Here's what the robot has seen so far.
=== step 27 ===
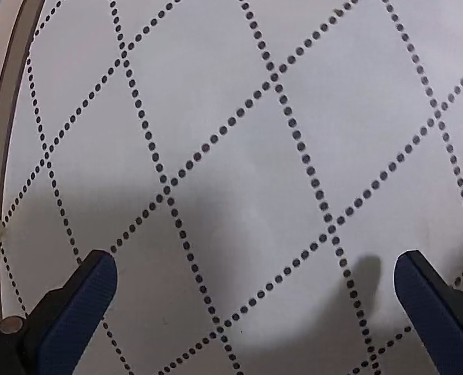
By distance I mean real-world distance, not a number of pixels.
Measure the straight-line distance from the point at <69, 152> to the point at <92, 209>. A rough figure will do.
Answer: 29mm
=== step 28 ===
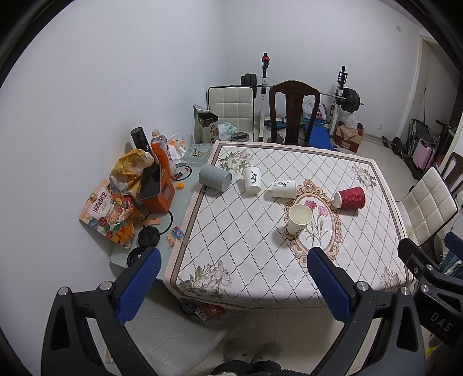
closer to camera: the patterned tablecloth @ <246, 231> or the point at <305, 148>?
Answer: the patterned tablecloth @ <246, 231>
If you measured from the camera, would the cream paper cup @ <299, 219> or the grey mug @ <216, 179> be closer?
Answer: the cream paper cup
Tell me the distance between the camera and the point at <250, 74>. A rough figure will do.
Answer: 1723mm
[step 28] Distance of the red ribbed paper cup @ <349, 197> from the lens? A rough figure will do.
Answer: 546mm
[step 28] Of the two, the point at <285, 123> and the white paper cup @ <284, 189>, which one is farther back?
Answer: the point at <285, 123>
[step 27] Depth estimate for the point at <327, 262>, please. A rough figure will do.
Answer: 129mm
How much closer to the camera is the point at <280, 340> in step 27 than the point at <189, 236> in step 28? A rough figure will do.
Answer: 432mm
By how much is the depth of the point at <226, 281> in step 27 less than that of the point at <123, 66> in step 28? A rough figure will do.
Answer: 311mm
